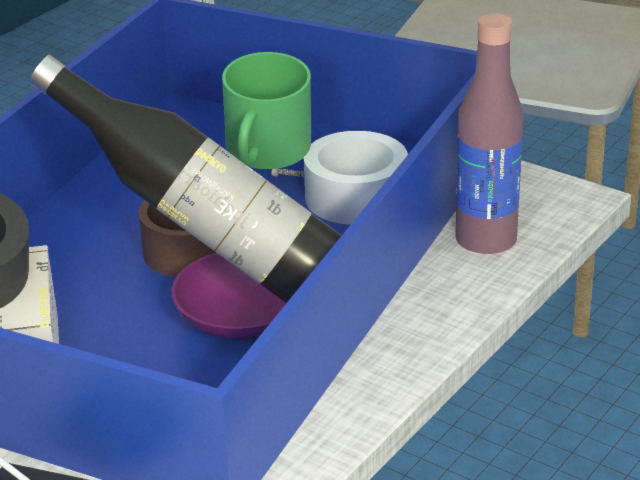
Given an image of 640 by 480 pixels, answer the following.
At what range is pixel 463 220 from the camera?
1477mm

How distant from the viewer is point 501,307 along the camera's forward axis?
141.0 cm

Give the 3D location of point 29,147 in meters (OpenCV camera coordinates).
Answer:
(-0.288, -0.092, 1.531)

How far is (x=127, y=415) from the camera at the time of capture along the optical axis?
1.175 metres

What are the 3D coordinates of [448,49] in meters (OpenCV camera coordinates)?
(0.132, -0.195, 1.584)

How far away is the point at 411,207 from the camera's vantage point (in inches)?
55.89

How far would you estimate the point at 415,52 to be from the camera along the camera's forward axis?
63.07 inches

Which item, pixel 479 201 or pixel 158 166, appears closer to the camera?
pixel 158 166

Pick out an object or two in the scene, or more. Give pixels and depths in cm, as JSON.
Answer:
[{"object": "bowl", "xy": [223, 299], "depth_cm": 141.9}, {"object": "bottle", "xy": [197, 184], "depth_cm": 129.3}]

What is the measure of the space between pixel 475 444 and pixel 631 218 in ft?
2.402

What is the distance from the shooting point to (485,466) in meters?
2.487

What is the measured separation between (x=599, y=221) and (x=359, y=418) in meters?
0.382

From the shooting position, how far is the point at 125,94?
1681 mm

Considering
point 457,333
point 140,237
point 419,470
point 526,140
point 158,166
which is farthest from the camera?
point 526,140

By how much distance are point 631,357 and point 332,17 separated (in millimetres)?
1516

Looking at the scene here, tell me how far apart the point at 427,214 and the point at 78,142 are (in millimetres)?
391

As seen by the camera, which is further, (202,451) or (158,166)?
(158,166)

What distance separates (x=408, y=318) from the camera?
4.590 ft
